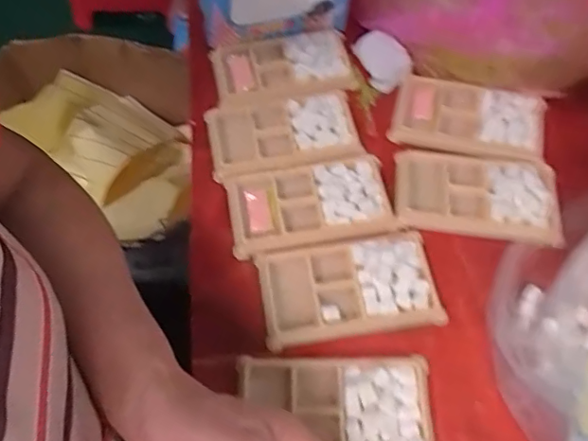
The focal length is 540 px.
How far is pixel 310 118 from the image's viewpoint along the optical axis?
512mm

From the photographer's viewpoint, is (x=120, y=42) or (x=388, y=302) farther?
(x=120, y=42)

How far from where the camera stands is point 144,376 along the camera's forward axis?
0.306 meters

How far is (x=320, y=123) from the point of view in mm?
509

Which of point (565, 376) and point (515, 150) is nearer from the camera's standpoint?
point (565, 376)

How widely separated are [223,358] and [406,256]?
164mm

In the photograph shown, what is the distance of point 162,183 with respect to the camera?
3.428 ft

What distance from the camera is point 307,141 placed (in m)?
0.503

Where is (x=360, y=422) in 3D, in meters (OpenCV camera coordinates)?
(0.046, 0.140, 0.375)

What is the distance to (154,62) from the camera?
3.862ft

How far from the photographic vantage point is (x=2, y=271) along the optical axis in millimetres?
254

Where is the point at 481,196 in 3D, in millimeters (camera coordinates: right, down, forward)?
(163, -21, 468)

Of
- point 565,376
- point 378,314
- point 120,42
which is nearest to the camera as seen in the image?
point 565,376

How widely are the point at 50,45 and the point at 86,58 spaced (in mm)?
75

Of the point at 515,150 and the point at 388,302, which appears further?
the point at 515,150

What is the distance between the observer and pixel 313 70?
53.9 centimetres

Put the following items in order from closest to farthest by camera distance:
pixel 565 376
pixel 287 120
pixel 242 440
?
pixel 242 440 → pixel 565 376 → pixel 287 120

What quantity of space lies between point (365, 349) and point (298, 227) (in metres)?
0.116

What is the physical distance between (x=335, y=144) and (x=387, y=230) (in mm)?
100

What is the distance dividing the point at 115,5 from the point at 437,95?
1.377 metres

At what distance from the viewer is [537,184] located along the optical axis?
0.462 metres

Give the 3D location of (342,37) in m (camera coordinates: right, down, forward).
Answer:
(0.051, -0.193, 0.569)

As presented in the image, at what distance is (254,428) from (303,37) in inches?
15.86
